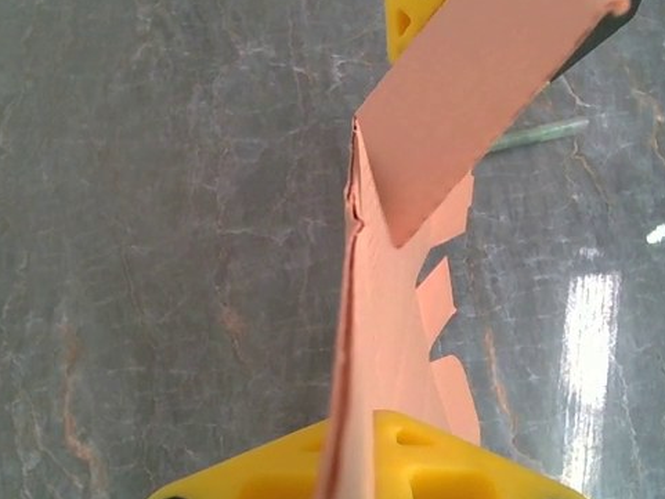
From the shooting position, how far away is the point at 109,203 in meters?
0.38

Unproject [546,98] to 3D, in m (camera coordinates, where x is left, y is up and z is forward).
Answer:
(-0.168, 0.118, 0.414)

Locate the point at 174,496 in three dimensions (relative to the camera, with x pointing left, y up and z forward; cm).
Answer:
(1.9, -2.9, 6.6)

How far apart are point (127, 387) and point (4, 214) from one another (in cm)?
14.7

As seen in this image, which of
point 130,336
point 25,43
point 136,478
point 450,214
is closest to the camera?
point 136,478

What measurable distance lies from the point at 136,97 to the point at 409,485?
0.39 meters

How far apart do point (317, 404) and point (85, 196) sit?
0.693 ft

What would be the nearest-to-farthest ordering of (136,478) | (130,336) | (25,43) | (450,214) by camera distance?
1. (136,478)
2. (130,336)
3. (450,214)
4. (25,43)

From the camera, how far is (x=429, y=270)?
1.204ft

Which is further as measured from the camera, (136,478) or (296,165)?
(296,165)

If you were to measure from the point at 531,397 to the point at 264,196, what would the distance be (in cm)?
22.2

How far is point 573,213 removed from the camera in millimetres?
385

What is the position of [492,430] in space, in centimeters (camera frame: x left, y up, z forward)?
(-10.1, -11.4, 33.9)

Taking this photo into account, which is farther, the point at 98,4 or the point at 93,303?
the point at 98,4

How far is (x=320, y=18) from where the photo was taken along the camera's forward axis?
0.43 meters

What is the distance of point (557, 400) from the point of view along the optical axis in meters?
0.35

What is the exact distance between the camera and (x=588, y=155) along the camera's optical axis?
0.40 metres

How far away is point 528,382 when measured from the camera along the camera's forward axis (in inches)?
13.72

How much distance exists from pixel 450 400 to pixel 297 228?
0.493 feet

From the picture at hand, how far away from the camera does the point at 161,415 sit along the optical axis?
337 millimetres

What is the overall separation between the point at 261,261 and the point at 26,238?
15.7 centimetres

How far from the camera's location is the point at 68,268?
363mm
